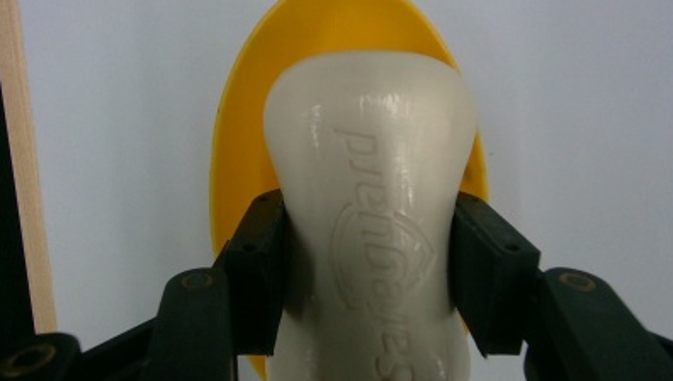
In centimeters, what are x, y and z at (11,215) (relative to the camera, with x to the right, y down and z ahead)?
(-13.8, 1.0, 15.5)

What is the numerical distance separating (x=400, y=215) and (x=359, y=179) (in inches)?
0.47

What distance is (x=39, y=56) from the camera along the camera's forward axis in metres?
0.148

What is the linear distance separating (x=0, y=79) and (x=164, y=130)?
6.8 cm

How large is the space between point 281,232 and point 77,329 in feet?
0.426

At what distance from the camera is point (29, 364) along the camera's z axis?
0.051 m

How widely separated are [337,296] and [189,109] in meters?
0.109

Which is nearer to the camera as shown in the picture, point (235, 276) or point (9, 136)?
point (235, 276)

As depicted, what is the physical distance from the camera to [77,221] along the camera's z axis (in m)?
0.153

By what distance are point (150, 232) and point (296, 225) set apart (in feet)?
0.317

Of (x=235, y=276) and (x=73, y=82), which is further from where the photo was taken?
(x=73, y=82)

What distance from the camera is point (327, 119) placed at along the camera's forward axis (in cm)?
8.3

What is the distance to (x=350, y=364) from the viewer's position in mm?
80

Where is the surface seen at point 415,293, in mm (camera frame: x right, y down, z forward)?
(18, 23, 82)

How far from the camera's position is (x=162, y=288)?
157 millimetres

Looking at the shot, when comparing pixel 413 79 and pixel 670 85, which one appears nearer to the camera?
pixel 413 79

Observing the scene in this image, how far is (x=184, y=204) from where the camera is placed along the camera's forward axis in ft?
0.508

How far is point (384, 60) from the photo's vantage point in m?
0.087

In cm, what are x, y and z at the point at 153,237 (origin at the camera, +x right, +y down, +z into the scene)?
(-7.7, 2.0, 15.5)

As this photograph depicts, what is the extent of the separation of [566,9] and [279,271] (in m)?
0.170

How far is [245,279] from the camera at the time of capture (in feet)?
0.235
